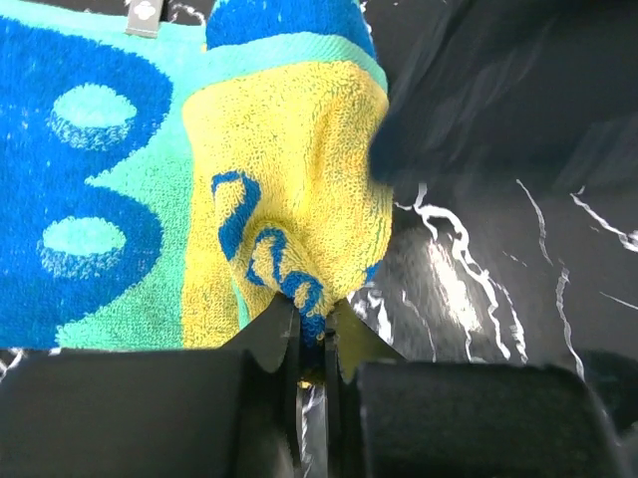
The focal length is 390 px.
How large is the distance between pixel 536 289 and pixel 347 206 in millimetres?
125

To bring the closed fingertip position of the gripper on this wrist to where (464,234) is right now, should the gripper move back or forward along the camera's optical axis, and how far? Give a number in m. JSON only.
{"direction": "forward", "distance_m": 0.034}

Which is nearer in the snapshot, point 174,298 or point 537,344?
point 174,298

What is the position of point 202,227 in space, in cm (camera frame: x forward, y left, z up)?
(15.4, 4.7, 0.6)

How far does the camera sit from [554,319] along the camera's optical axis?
0.19 metres

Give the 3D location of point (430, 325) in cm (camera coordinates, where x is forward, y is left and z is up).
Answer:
(17.7, -5.0, -3.8)

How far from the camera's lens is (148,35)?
0.16 m

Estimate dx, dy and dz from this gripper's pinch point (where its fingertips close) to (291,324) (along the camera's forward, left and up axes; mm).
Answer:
(-48, 6, -2)

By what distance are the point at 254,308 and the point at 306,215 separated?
35 millimetres

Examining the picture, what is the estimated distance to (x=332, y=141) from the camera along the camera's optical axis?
11.5 centimetres

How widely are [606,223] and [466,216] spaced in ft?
0.26

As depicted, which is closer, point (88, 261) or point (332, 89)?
point (332, 89)

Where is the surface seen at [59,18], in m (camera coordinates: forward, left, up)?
(0.153, 0.104, 0.089)

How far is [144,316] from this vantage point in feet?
0.49

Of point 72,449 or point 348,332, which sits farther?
point 348,332

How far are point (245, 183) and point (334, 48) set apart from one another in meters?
0.05

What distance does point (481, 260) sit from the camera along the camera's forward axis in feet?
0.60

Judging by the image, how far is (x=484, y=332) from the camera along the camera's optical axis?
0.18 metres

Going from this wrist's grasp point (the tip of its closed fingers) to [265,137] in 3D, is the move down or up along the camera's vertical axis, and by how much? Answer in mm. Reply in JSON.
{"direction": "up", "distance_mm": 50}

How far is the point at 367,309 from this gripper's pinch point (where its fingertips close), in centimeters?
3.4

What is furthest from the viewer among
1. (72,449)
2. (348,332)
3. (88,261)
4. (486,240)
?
(486,240)

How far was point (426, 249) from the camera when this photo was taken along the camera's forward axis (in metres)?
0.18

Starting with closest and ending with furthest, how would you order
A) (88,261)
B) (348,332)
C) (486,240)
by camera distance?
1. (348,332)
2. (88,261)
3. (486,240)

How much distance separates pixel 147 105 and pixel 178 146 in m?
0.02

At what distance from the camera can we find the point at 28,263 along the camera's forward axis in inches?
5.63

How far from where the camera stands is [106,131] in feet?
0.50

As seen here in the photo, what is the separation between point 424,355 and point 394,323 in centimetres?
2.0
